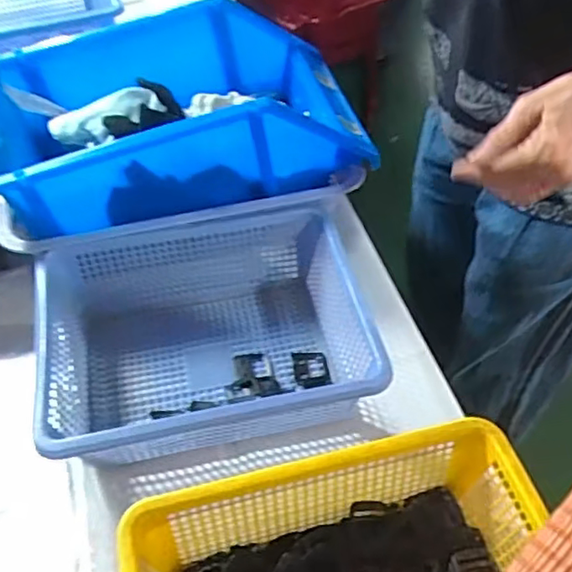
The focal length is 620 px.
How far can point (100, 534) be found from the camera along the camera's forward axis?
0.461 metres

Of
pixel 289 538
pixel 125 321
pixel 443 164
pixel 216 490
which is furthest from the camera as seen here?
pixel 443 164

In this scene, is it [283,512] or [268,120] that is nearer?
[283,512]

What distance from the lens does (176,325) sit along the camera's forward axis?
59.9 centimetres

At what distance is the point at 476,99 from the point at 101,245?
1.352 ft

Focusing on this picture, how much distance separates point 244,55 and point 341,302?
0.316 m

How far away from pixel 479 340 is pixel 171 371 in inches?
20.74

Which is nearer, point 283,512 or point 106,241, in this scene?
point 283,512

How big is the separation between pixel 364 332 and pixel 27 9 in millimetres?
774

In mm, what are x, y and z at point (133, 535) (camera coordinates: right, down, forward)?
(-96, 158, 387)

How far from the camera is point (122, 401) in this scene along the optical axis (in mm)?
545

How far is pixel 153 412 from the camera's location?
0.538m

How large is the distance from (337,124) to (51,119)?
0.309 m

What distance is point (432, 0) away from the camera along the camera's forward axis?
2.328 ft

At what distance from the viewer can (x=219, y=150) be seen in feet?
1.823

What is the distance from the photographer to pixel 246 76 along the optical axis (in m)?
0.700

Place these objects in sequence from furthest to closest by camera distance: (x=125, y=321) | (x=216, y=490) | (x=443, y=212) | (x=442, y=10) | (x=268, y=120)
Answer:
(x=443, y=212), (x=442, y=10), (x=125, y=321), (x=268, y=120), (x=216, y=490)

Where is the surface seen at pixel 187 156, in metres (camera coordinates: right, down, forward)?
(-0.088, -0.116, 0.551)

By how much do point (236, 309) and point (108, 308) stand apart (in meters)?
0.125

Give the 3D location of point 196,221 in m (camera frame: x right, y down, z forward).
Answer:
(-0.081, -0.059, 0.560)

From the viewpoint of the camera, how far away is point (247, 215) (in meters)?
0.573

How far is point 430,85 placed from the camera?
2161mm
